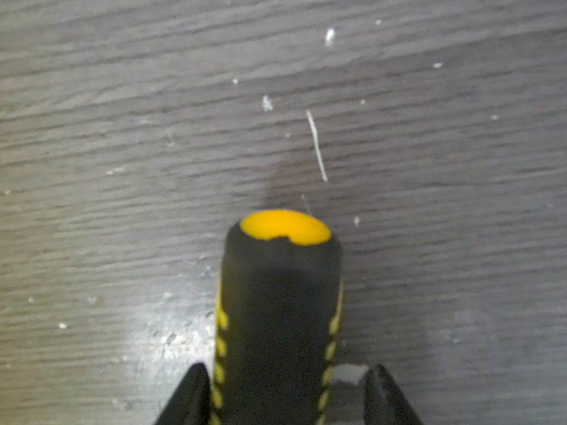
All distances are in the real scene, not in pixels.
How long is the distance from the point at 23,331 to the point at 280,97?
95 millimetres

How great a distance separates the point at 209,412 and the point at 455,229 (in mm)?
66

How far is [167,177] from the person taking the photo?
0.097m

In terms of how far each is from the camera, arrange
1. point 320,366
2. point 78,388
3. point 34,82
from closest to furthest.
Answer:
point 320,366, point 34,82, point 78,388

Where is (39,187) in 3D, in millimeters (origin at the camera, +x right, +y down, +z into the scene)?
(-63, -7, 104)

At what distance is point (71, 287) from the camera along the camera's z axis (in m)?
0.110

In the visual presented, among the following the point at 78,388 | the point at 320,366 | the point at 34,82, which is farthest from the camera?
the point at 78,388

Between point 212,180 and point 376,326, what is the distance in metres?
0.053

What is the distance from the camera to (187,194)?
9.8 centimetres

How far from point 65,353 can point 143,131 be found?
0.064 meters

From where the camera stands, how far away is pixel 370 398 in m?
0.090

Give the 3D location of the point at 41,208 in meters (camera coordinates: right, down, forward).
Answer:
(-0.063, -0.002, 0.106)

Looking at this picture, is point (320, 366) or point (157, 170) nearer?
point (320, 366)

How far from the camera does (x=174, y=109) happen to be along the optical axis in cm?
9.2

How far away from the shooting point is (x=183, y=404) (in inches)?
3.23

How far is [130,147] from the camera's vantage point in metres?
0.097

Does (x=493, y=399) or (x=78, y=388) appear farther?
(x=78, y=388)

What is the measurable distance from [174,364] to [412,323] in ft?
0.211

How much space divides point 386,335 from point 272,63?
6.9 cm

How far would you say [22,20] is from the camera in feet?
0.303

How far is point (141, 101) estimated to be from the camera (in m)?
0.093

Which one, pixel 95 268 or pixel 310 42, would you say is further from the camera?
pixel 95 268

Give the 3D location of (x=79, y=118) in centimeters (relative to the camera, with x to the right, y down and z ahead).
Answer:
(-5.1, -2.3, 9.7)
